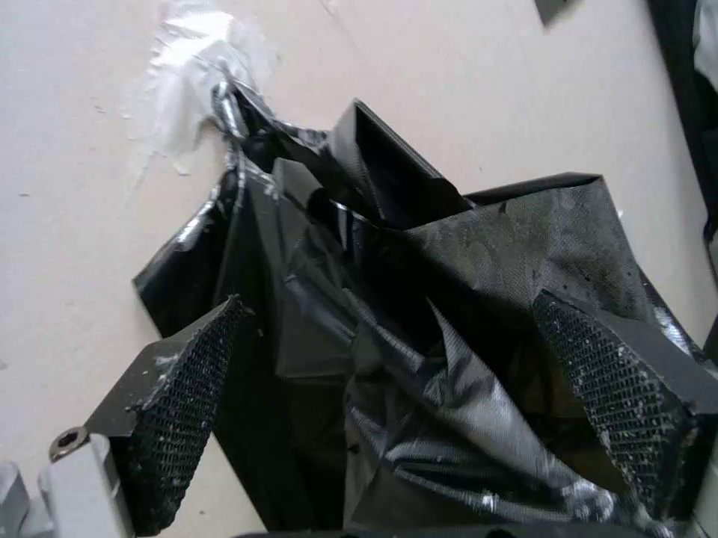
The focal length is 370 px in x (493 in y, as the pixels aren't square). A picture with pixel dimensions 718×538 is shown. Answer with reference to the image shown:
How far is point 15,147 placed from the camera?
276 mm

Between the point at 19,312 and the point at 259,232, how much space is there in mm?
187

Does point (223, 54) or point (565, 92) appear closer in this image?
point (223, 54)

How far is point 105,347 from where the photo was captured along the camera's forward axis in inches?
11.84

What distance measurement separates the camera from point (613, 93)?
0.44 metres

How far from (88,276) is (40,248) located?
35 millimetres

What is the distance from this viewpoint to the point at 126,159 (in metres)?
0.31

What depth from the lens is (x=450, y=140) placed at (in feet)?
1.33

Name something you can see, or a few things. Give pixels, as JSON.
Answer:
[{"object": "wrinkled trash bag", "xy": [449, 359]}]

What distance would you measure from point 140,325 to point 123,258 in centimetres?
4.5

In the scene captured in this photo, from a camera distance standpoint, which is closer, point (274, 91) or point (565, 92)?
point (274, 91)

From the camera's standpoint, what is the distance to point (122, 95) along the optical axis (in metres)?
0.31

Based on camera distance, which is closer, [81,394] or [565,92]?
[81,394]

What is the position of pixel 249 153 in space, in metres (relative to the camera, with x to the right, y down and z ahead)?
(-0.097, -0.080, 0.323)

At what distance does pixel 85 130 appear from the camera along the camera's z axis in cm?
29.6

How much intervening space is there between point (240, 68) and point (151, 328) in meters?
0.19

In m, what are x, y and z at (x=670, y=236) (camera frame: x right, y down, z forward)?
(0.404, -0.035, 0.466)

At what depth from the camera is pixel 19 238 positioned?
0.28 meters
